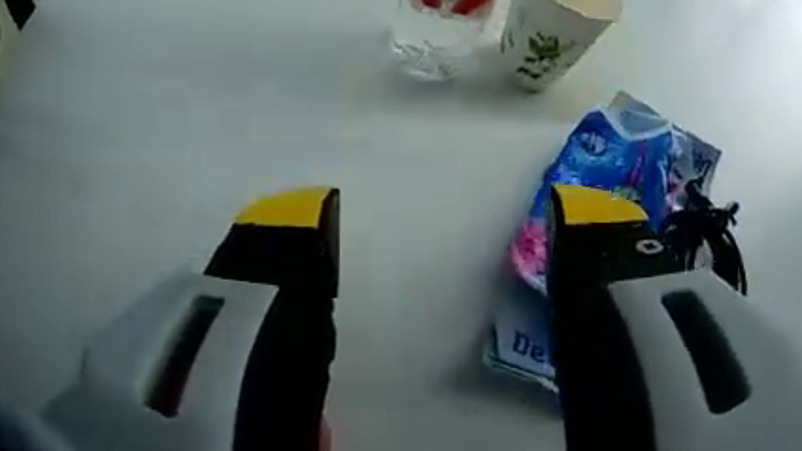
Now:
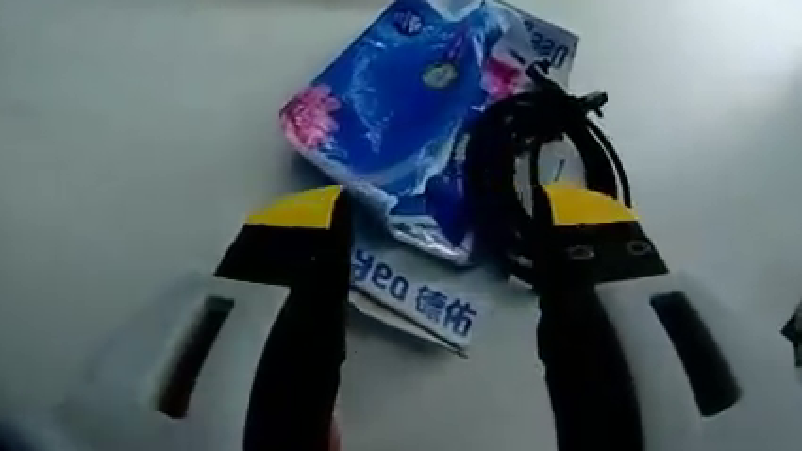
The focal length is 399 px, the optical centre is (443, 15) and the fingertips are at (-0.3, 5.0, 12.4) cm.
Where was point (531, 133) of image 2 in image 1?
[686, 243]
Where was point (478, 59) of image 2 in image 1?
[663, 184]
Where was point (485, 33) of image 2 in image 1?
[668, 159]
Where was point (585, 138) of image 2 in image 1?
[720, 243]
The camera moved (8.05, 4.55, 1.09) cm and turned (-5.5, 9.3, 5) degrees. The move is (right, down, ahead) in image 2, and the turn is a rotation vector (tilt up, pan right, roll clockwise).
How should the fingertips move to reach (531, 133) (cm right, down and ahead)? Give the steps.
Match in image 1: (686, 243)
Lens distortion: too large to triangulate
Estimated depth: about 20.5 cm
Right of the camera: about 4.7 cm
Down from the camera: about 6.3 cm
From the fingertips = (right, down, depth) - fingertips = (4.7, 6.3, 20.5) - (-0.3, 5.0, 12.4) = (5.0, 1.3, 8.1) cm
If I closed now, would that point be between the fingertips? no
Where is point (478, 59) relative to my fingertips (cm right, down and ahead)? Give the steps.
Match in image 1: (663, 184)
Lens distortion: too large to triangulate
Estimated depth: about 19.9 cm
Right of the camera = (x - centre x) * depth / focal length = (478 - 443) * 19.9 / 399 = 1.7 cm
Down from the camera = (y - centre y) * depth / focal length = (59 - 15) * 19.9 / 399 = 2.2 cm
From the fingertips = (right, down, depth) - fingertips = (1.7, 2.2, 19.9) - (-0.3, 5.0, 12.4) = (2.0, -2.8, 7.5) cm
If I closed now, would that point be between the fingertips? no
